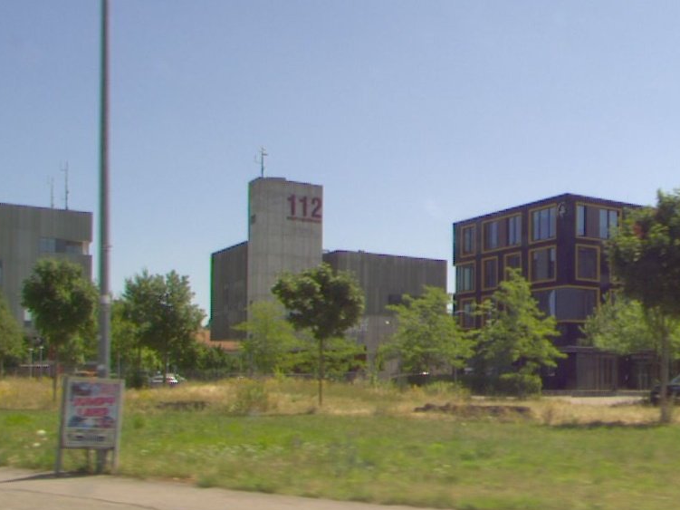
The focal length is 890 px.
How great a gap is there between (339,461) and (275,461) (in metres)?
0.98

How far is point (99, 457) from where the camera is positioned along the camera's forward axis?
1253cm

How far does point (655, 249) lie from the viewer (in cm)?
2148

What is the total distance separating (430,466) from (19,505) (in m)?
4.98

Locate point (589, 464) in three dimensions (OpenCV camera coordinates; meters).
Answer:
(3.58, 2.89, 12.30)

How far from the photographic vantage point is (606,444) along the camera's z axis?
51.4 feet

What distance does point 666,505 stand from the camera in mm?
8427

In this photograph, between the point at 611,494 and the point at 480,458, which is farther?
the point at 480,458

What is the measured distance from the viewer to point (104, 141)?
12.8m

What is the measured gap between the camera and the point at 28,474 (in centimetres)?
1254

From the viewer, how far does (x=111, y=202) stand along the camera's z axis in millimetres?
12794

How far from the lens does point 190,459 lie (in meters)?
12.8

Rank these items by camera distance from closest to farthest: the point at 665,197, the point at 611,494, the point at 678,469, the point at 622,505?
the point at 622,505
the point at 611,494
the point at 678,469
the point at 665,197

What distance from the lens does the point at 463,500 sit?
8.59 metres

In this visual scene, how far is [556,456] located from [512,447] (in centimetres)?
262

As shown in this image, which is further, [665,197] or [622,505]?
[665,197]

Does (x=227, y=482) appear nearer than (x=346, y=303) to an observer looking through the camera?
Yes

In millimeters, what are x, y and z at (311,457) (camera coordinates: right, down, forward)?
(-383, 2725, 12566)

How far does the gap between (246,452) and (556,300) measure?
62315 millimetres

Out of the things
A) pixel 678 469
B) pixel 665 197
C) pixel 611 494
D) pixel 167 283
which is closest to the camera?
pixel 611 494

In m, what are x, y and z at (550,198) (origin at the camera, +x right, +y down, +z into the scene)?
(17.86, -4.72, 74.61)

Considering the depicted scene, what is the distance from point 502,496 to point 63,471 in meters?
6.54

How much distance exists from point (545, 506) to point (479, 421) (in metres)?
15.5
